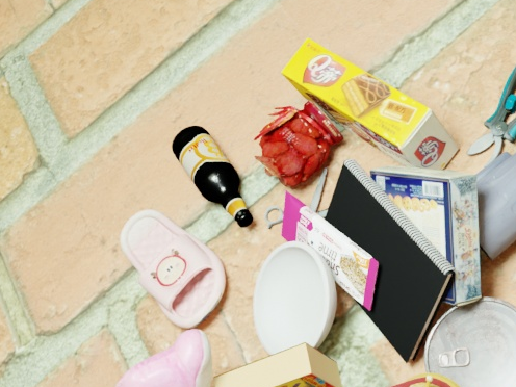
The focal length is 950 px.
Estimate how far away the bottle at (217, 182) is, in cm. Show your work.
Endpoints: (181, 129), (249, 225)
Actual size ~ 16.4 cm
Size in pixels = sqrt((249 - 181)**2 + (225 - 129)**2) = 118 px
Distance from the camera = focal length * actual size / size in pixels = 950 * 16.4 / 118 = 132.0 cm
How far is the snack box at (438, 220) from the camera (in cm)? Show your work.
Endpoints: (397, 167), (476, 301)
Actual size ~ 18.0 cm
Size in pixels = sqrt((476 - 397)**2 + (301 - 167)**2) = 156 px
Distance from the camera = focal length * actual size / size in pixels = 950 * 18.0 / 156 = 109.6 cm
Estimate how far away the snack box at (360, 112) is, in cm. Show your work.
Endpoints: (289, 60), (452, 159)
Actual size ~ 24.6 cm
Size in pixels = sqrt((452 - 289)**2 + (159 - 60)**2) = 191 px
Distance from the camera = focal length * actual size / size in pixels = 950 * 24.6 / 191 = 122.4 cm
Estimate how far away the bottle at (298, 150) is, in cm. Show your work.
Endpoints: (318, 108), (270, 175)
Actual size ~ 11.0 cm
Size in pixels = sqrt((318 - 270)**2 + (175 - 108)**2) = 82 px
Distance from the camera = focal length * actual size / size in pixels = 950 * 11.0 / 82 = 127.4 cm
